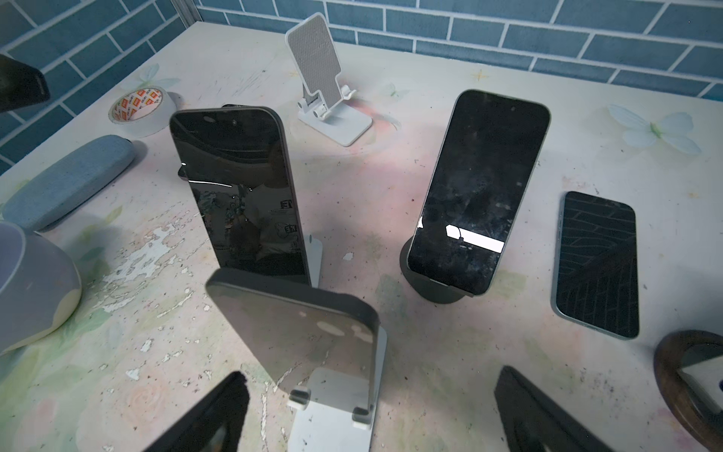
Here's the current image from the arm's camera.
Measured at the fingertips, my distance to the dark round stand at pixel (423, 287) is 19 cm.
The TCP, moving up or down in the tool frame to center on the dark-cased phone at pixel (498, 126), needs to go 7 cm up.
The dark-cased phone at pixel (498, 126) is at a depth of 20 cm.
Taken left-right from the claw, the dark-cased phone at pixel (498, 126) is located 11 cm to the right.
